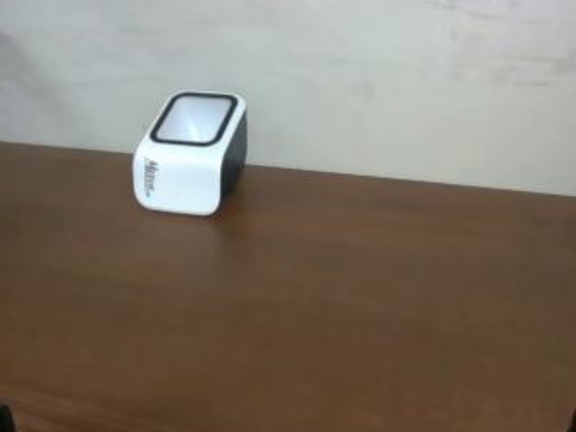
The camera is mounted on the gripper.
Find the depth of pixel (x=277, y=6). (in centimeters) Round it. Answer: 59 centimeters
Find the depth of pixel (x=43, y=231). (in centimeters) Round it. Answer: 53 centimeters
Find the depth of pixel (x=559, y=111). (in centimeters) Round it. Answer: 56 centimeters
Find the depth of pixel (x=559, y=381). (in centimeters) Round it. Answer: 36 centimeters
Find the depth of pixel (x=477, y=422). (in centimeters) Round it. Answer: 33 centimeters
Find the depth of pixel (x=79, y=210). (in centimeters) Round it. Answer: 56 centimeters
